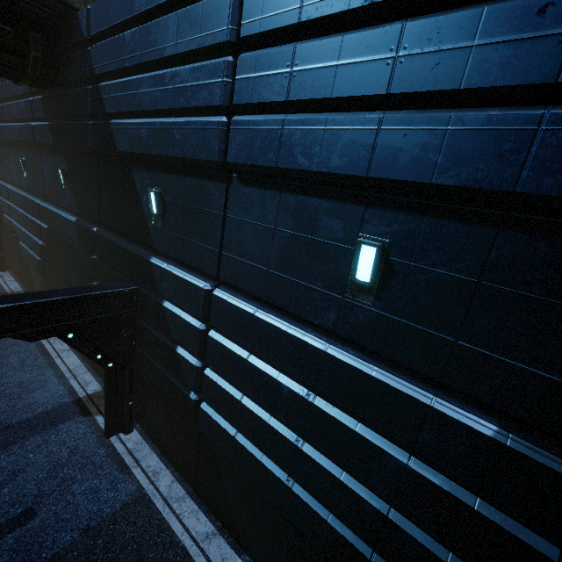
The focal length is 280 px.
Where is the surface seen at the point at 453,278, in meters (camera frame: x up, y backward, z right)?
(0.03, -3.28, 2.02)

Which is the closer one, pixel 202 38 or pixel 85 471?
pixel 202 38

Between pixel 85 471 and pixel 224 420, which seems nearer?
pixel 224 420

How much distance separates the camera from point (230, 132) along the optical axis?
16.0 feet

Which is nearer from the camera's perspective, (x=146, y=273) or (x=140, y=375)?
(x=146, y=273)

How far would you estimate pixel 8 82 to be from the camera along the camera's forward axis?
13.1m

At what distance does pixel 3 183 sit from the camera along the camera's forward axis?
16516mm

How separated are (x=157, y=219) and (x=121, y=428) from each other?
6.75m

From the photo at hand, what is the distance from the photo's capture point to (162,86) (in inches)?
232

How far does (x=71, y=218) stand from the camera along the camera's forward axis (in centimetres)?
1030

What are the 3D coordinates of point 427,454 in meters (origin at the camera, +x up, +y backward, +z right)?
(-2.16, -3.50, 1.82)

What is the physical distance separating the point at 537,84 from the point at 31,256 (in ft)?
63.4

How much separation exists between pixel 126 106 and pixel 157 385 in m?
7.21

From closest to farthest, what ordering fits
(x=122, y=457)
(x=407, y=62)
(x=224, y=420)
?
(x=407, y=62)
(x=224, y=420)
(x=122, y=457)

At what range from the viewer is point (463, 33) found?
279 centimetres

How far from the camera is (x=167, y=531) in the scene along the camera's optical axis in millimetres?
6645

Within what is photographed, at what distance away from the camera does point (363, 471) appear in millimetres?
4090

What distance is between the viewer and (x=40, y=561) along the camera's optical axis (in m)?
5.79

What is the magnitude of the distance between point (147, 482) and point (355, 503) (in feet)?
20.4

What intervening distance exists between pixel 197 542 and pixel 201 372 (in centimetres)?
398

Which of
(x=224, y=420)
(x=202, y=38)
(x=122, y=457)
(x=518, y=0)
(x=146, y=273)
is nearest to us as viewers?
(x=518, y=0)

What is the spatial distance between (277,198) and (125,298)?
17.3 ft

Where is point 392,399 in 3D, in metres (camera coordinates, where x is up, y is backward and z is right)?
(-1.56, -3.69, 1.46)
